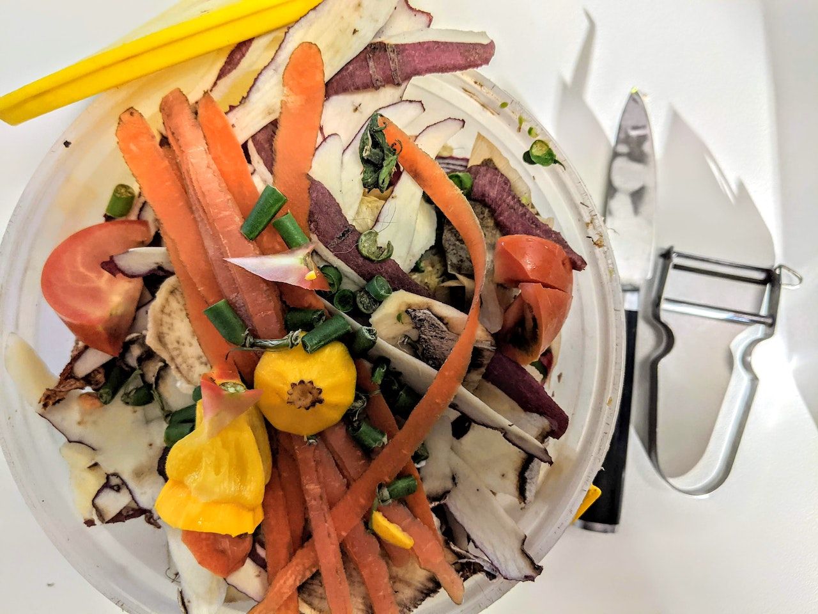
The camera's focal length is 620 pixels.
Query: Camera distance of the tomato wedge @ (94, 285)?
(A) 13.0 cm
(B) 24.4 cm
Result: (B) 24.4 cm
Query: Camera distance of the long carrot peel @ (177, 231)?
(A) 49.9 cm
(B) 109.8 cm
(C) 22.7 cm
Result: (C) 22.7 cm
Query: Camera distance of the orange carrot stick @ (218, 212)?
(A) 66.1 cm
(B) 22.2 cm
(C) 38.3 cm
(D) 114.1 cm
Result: (B) 22.2 cm
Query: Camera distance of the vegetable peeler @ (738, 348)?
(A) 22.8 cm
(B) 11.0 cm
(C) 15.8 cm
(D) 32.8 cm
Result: (D) 32.8 cm
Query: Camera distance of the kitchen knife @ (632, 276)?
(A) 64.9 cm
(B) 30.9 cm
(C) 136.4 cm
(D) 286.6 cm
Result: (B) 30.9 cm
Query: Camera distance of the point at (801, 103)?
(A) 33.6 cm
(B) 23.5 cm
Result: (A) 33.6 cm
